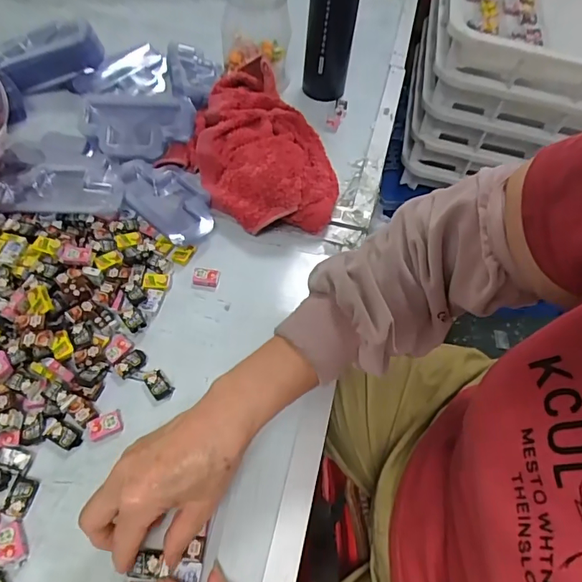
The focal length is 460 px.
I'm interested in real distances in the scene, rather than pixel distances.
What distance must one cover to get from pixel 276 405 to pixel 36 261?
0.975 feet

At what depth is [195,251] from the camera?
0.50 m

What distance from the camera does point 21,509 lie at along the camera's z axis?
0.35 metres

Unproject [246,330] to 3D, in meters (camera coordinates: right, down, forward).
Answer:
(-0.045, 0.039, 0.459)

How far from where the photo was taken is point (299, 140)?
575mm

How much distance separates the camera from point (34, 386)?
1.294 ft

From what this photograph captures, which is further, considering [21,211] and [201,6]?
[201,6]

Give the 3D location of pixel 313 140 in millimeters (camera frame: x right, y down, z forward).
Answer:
(29, -193, 587)

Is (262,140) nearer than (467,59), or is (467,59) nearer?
(262,140)

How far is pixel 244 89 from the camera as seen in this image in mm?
588

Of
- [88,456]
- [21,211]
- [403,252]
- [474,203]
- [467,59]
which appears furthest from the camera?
[467,59]

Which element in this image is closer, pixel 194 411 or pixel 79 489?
pixel 194 411

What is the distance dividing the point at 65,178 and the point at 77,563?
39.7cm

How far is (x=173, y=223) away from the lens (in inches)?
19.79

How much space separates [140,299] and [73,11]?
0.64m

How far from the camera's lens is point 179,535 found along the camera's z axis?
31.3 cm

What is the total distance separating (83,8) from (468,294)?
2.733ft

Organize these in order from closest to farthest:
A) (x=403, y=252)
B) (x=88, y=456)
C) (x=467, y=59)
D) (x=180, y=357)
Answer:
1. (x=403, y=252)
2. (x=88, y=456)
3. (x=180, y=357)
4. (x=467, y=59)

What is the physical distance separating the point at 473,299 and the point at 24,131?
576 millimetres

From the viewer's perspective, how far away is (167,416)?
40.2 cm

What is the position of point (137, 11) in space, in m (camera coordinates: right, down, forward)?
(-0.266, -0.484, 0.792)

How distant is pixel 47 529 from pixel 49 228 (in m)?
0.29

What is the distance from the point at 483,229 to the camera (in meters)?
0.29
